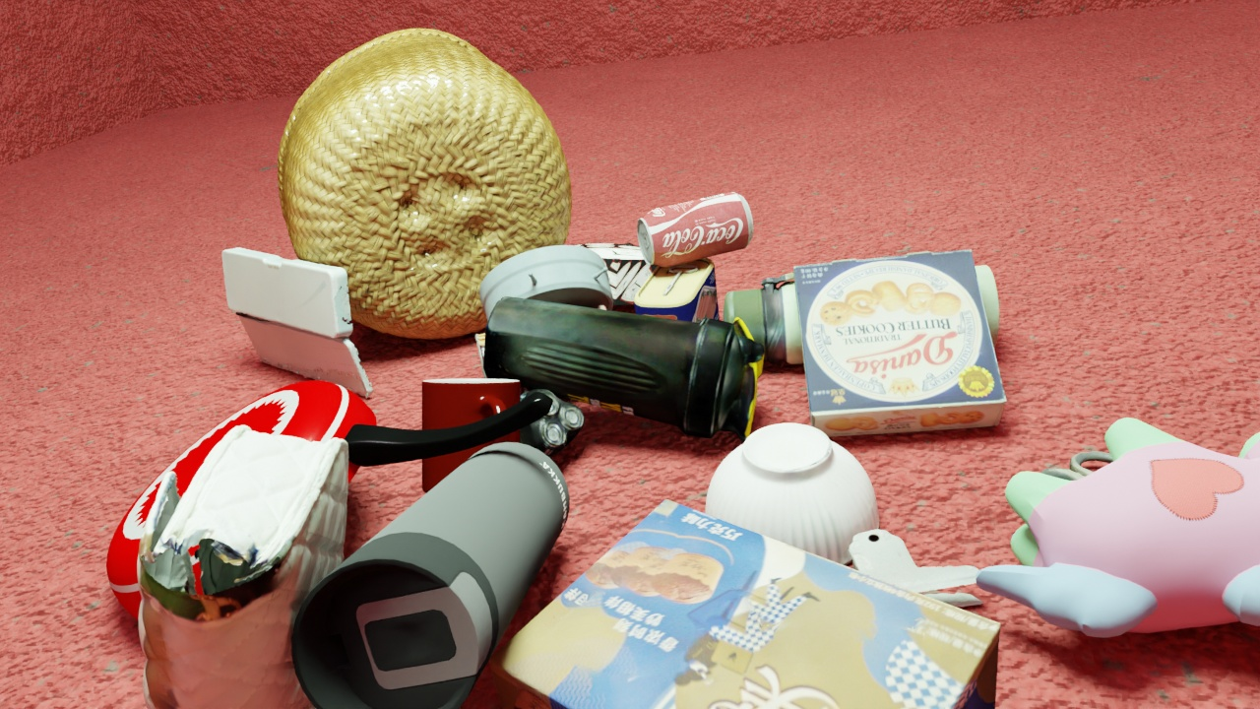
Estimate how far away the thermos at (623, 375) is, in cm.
73.4
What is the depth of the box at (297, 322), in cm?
89.9
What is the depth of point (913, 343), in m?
0.699
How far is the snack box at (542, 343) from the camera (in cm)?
82.5
